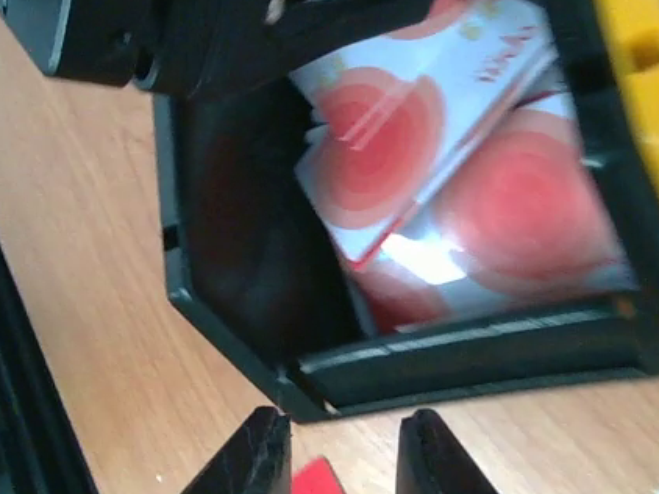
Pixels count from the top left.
the surface at (191,210) z distance from camera: 0.169 meters.
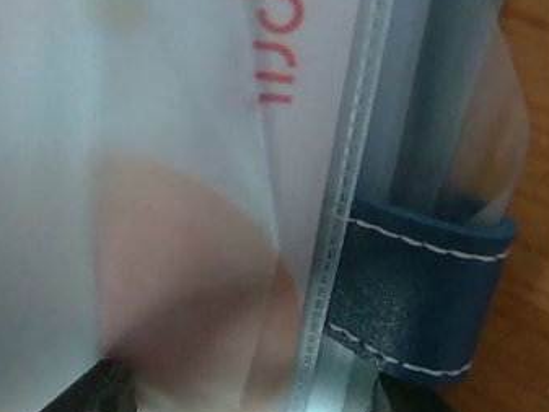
the surface at (38,290) z distance from camera: 0.108 meters.
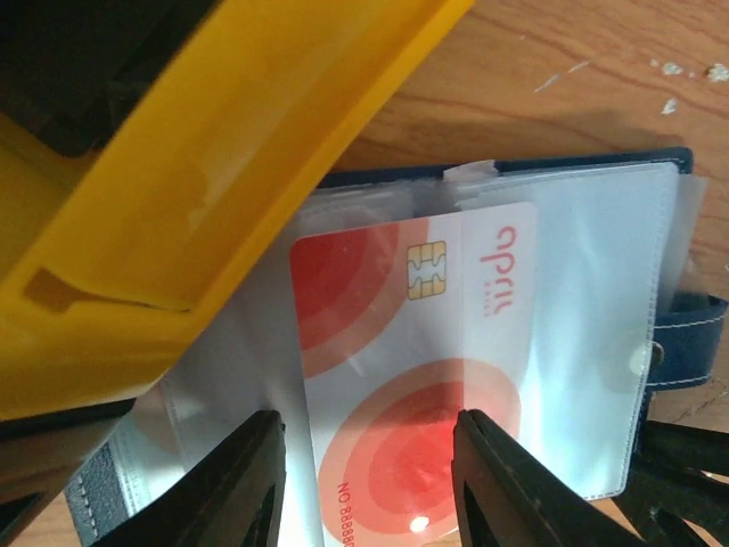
the surface at (63,462) z distance from camera: 0.059 meters.
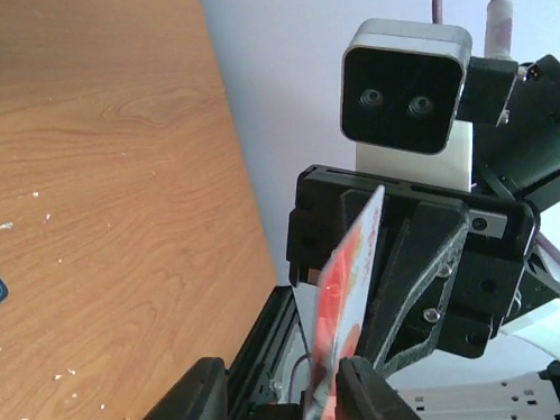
the surface at (93,249) z distance from camera: 0.348 meters.
